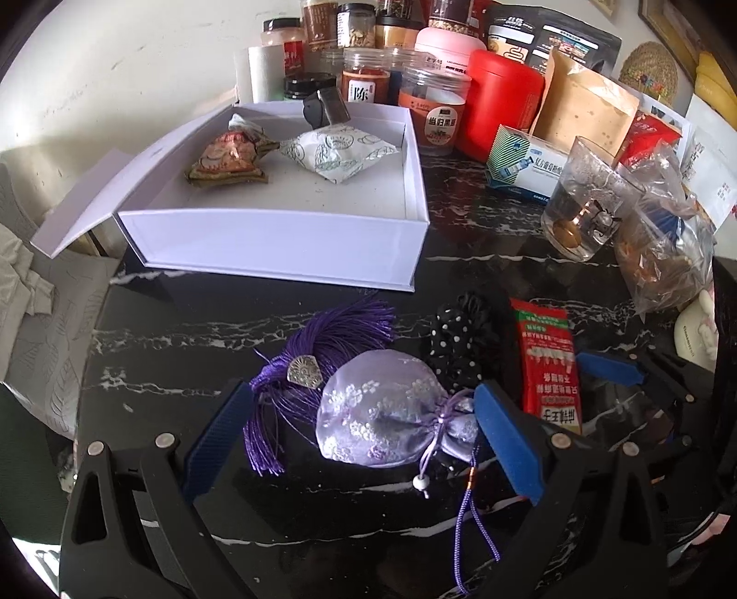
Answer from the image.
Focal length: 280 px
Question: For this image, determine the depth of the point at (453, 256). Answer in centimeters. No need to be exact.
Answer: 22 centimeters

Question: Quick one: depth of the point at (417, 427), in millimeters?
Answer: 105 millimeters

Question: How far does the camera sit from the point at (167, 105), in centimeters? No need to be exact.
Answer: 36 centimeters

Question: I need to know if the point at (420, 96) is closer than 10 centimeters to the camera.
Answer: no

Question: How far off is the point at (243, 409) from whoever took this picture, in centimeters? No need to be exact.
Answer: 10 centimeters

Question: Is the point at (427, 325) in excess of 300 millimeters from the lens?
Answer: no

